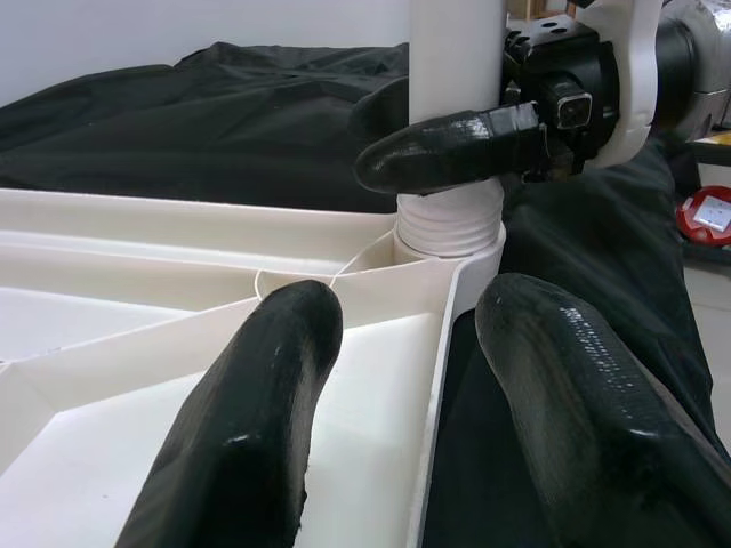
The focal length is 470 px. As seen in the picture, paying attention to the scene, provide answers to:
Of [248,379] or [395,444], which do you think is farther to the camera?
[395,444]

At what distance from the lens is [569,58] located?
169mm

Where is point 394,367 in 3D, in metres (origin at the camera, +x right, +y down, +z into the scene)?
(0.012, 0.039, 0.197)

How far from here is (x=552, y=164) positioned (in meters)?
0.181

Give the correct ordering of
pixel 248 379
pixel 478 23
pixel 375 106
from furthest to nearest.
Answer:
pixel 375 106, pixel 478 23, pixel 248 379

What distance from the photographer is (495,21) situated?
15.9 cm

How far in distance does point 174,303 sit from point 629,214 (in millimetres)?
269

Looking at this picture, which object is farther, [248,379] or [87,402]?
[87,402]

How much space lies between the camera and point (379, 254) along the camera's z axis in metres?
0.237

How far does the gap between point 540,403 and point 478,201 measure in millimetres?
140

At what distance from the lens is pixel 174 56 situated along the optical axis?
0.657 metres

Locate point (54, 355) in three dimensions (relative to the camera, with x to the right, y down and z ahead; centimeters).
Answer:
(-12.9, 3.4, 19.1)

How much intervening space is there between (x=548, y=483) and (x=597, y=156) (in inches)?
6.12

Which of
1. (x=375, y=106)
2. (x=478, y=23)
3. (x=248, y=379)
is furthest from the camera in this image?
(x=375, y=106)

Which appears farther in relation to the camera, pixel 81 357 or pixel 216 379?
pixel 81 357

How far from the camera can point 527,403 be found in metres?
0.078

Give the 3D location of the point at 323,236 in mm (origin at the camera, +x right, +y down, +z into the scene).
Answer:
(-23, -20, 251)

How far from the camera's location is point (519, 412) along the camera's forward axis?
8.4 centimetres

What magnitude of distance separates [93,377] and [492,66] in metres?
0.201

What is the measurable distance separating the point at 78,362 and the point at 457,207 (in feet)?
0.567

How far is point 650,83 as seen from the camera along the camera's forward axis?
0.166 metres

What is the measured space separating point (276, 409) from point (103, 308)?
226 millimetres

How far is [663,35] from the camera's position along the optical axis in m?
0.180
